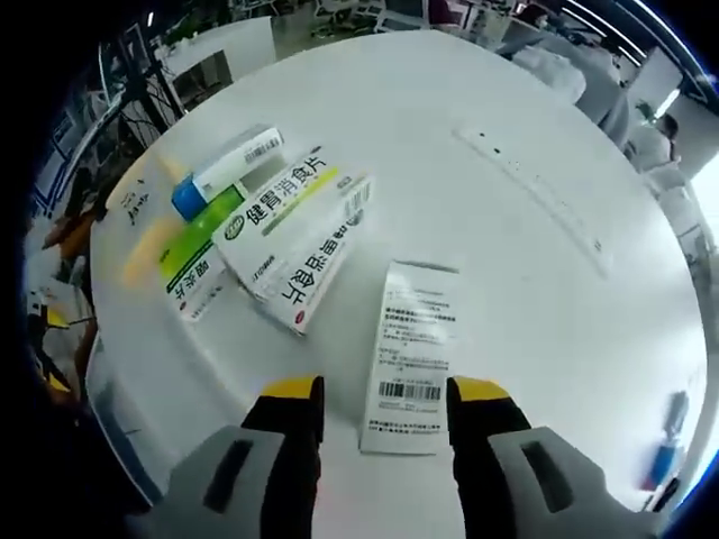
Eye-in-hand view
Seen from the camera, the spot at (x=399, y=185) lies further off than the spot at (x=316, y=310) by about 2 inches.
Seen from the camera, the white table at pixel (x=538, y=135) lies further off than the spot at (x=465, y=202) by about 3 inches.
Seen from the camera, the spot at (x=578, y=197) lies further off than the spot at (x=217, y=361) by about 4 inches.
The z-distance from the camera to the spot at (x=581, y=262) is 9 inches.
Along the camera's viewing axis, the spot at (x=535, y=198) is 10 inches out.
The white table at pixel (x=538, y=135) lies at a distance from the spot at (x=535, y=198) of about 7 inches.
The real-world distance between the spot at (x=316, y=310) and the spot at (x=465, y=202) is approximately 7 inches.
